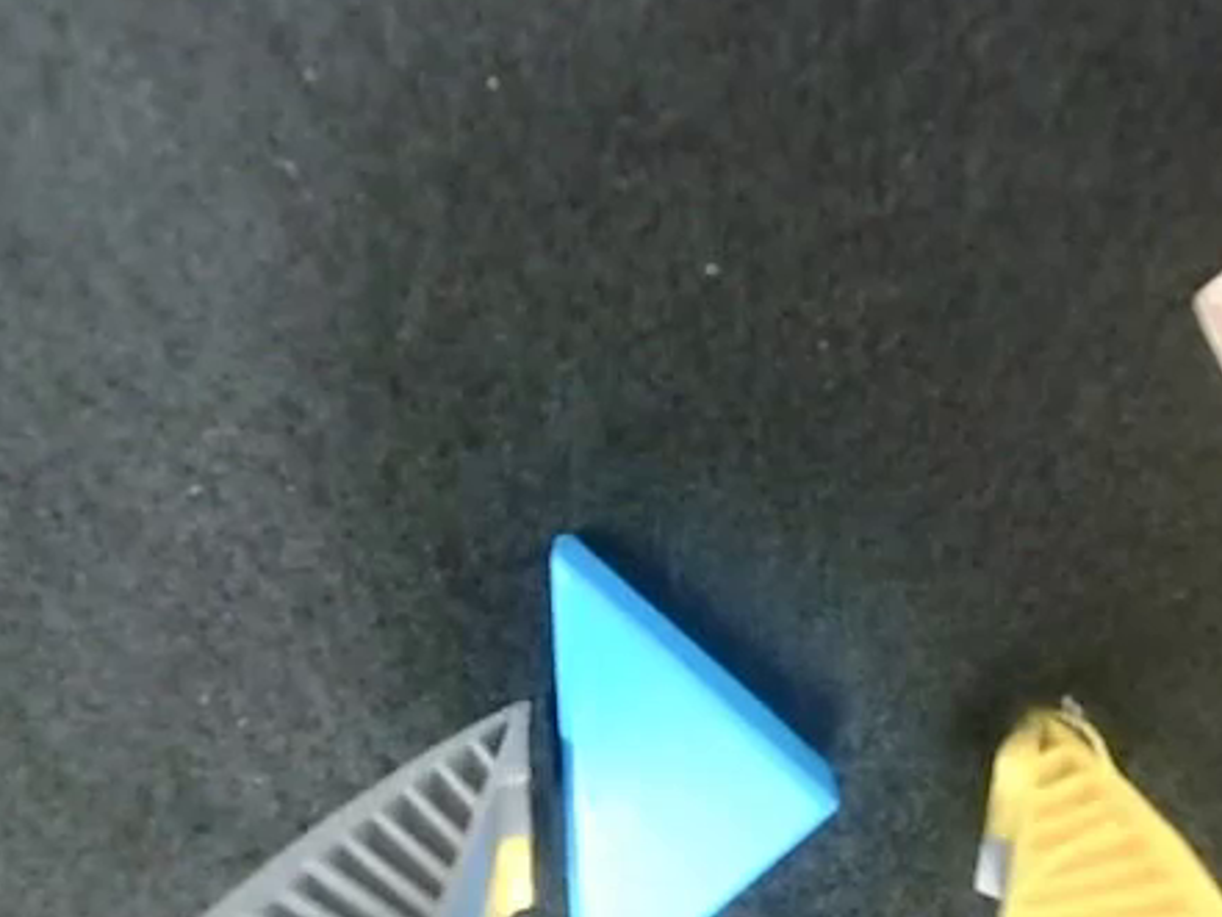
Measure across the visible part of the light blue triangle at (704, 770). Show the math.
Physical span ≈ 2.4 cm
Edge pixels: (561, 779), (826, 763)
Apparent span = √((826 − 561)² + (779 − 763)²) = 265 px
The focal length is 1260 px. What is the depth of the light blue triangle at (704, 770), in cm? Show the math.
Distance = focal length × physical span / apparent span = 1260 × 2.4 / 265 = 11.4 cm
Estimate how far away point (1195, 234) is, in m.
0.099
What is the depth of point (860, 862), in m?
0.123
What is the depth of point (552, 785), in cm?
12.0
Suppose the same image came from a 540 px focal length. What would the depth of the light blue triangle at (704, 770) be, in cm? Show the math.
Distance = focal length × physical span / apparent span = 540 × 2.4 / 265 = 4.9 cm
